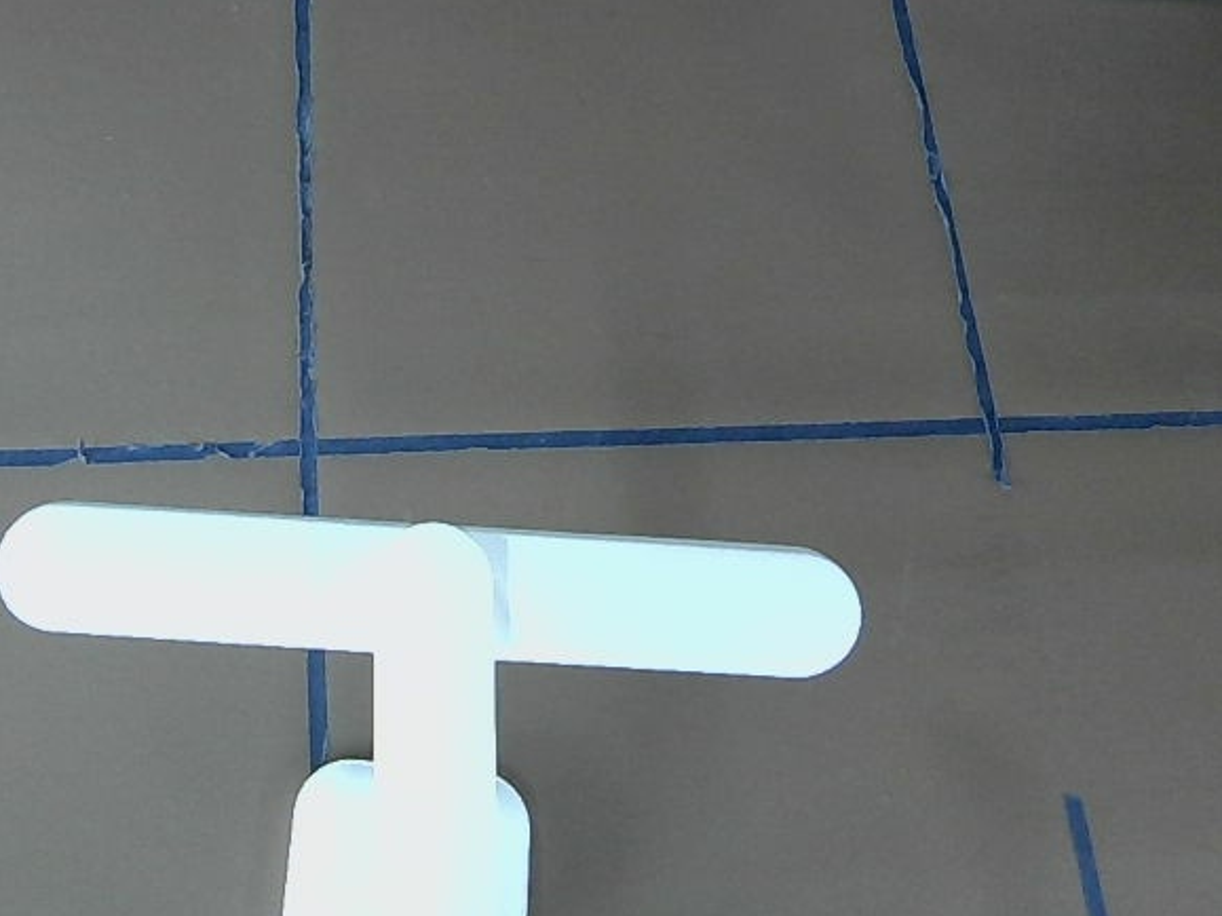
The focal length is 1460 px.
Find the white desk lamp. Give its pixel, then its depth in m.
(408, 870), 0.425 m
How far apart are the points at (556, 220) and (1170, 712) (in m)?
0.44
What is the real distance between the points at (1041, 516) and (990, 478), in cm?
3.5
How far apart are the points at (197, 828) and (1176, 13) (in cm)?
81.2
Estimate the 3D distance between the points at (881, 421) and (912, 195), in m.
0.15
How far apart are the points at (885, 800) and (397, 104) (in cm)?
49.1
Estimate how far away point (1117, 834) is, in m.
0.77
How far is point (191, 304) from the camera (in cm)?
87.1
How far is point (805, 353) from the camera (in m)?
0.88
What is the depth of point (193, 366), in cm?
85.4
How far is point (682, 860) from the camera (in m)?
0.75
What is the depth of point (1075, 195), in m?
0.93
